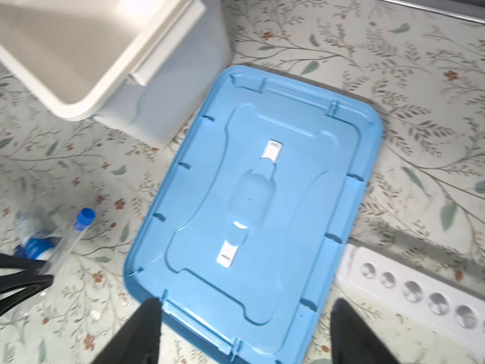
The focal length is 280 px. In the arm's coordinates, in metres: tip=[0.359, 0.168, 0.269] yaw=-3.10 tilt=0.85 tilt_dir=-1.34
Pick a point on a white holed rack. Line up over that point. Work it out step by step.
White holed rack: pixel (425, 300)
Going straight down, the gripper lands at: (288, 281)
Gap right in the image ≈ 0.128 m
Gap up in the image ≈ -0.014 m
Image right, in the arm's axes = (cos(yaw), sin(yaw)) = (cos(-3.10), sin(-3.10)) = (-0.999, -0.042)
Image up, in the arm's axes = (-sin(yaw), cos(yaw)) = (0.042, -0.999)
Move = gap right × image right + gap up × image up = 0.128 × (-0.999, -0.042) + (-0.014) × (0.042, -0.999) = (-0.128, 0.009) m
Target = tip + move = (0.359, 0.168) + (-0.128, 0.009) = (0.231, 0.177) m
Distance to move = √((-0.128)² + 0.009²) = 0.128 m
Lined up before the move (within 0.02 m)? 0.128 ≥ 0.02, so no
